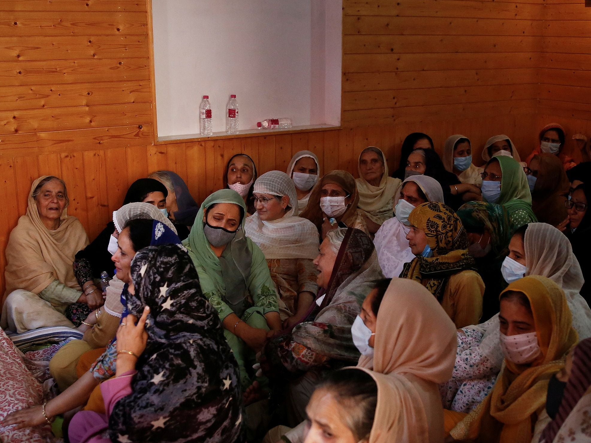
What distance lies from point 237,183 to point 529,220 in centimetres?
208

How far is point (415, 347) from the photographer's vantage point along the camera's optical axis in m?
1.99

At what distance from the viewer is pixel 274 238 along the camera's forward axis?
4.06 m

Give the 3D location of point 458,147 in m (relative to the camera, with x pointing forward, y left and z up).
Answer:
(6.29, -1.50, 0.68)

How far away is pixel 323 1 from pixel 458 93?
5.54ft

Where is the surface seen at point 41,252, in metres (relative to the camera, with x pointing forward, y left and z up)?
(4.26, 1.60, -0.20)

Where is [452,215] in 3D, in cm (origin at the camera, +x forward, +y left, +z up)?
(330, -76, 3)

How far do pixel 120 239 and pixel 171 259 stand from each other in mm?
633

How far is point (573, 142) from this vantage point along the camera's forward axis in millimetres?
6875

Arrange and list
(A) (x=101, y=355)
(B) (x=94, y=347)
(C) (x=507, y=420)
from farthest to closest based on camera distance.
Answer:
(B) (x=94, y=347), (A) (x=101, y=355), (C) (x=507, y=420)

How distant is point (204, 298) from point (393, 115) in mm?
4176

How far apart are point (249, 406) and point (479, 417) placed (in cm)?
105

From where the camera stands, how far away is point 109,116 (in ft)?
15.2

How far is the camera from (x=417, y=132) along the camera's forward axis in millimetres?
6270

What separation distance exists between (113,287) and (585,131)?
5.43 metres

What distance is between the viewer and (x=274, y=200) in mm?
4119

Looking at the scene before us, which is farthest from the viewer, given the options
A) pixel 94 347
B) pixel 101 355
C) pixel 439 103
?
pixel 439 103

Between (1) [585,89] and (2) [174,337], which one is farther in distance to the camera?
(1) [585,89]

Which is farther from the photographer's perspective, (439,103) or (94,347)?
(439,103)

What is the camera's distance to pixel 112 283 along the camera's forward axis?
2977mm

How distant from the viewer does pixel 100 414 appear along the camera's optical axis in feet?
8.11

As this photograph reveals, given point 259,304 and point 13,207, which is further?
point 13,207

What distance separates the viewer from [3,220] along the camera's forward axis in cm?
428
